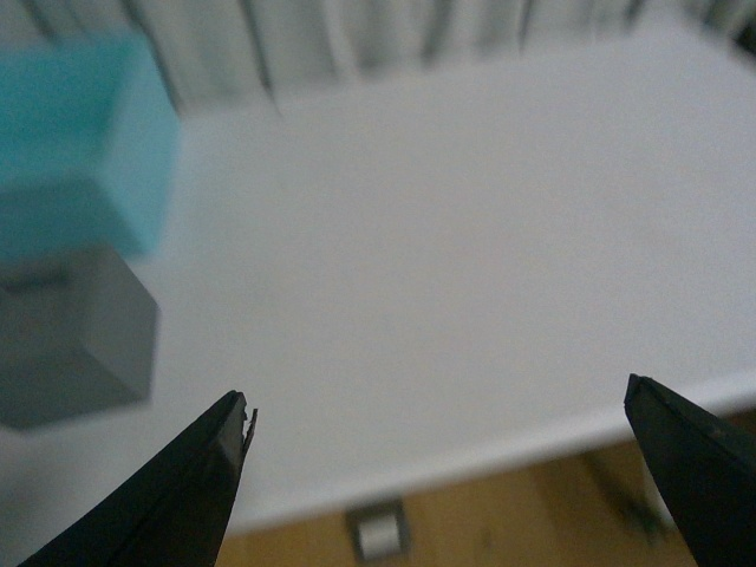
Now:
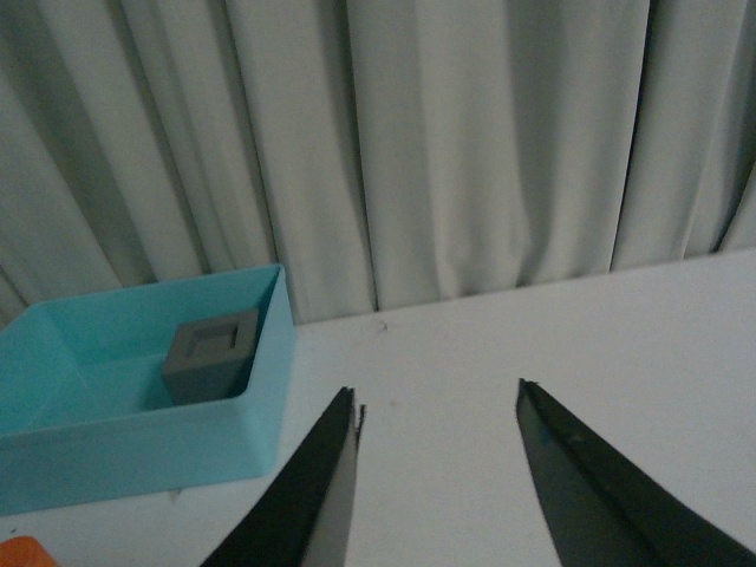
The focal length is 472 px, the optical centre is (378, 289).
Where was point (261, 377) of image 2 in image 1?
[121, 151]
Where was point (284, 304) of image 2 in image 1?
[151, 77]
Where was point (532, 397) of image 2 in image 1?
on the gripper
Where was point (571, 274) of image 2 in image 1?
[477, 54]
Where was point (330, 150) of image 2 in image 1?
out of view
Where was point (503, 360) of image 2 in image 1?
[395, 142]
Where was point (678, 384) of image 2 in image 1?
[558, 162]
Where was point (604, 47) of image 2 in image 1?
out of view
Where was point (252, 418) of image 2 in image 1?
[112, 192]
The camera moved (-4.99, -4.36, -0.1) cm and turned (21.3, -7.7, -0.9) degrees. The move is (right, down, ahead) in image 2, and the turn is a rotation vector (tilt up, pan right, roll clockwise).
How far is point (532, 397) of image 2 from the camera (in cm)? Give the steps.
Same point in image 1: it moves with the camera, so can't triangulate
Depth ≈ 9.3 cm
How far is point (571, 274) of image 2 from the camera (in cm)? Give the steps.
Same point in image 1: (477, 54)
Lens distortion: small
With the camera's turn undone = (477, 54) rotated by (-21.3, 7.7, 0.9) degrees = (534, 244)
Parallax in x = 534 - 571 = -37 px
Pixels from centre = 534 - 378 = 156 px
Depth = (focal length × move right - pixels from centre × move ahead) / parallax = (472 × (-4.99) - 156 × (-0.1)) / (-37) = (-2355.28 - (-15.6)) / (-37) = -2339.68 / (-37) = 63.2 cm
